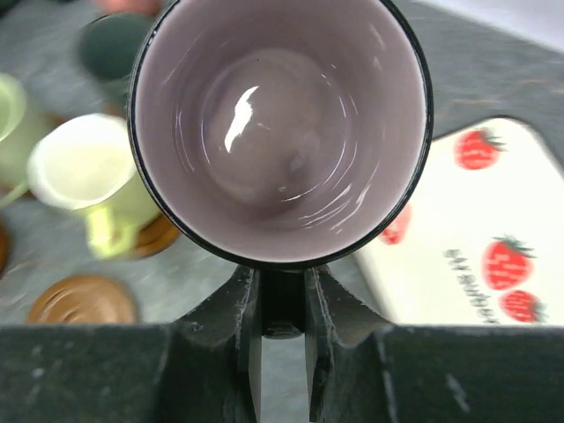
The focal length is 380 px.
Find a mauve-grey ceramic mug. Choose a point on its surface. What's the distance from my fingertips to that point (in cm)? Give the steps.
Where the fingertips would meet: pixel (285, 255), depth ≈ 15.0 cm
Mauve-grey ceramic mug: pixel (279, 132), depth ≈ 13.6 cm
Ahead = object depth - fingertip depth = 13.6 - 15.0 = -1.4 cm
Right of the fingertips ≈ -0.2 cm
Down from the fingertips ≈ -4.5 cm
Total distance = √(ahead² + right² + down²) = √((-1.4)² + (-0.2)² + (-4.5)²) = 4.7 cm
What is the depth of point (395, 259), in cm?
40.4
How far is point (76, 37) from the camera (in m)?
0.507
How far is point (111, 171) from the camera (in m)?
0.308
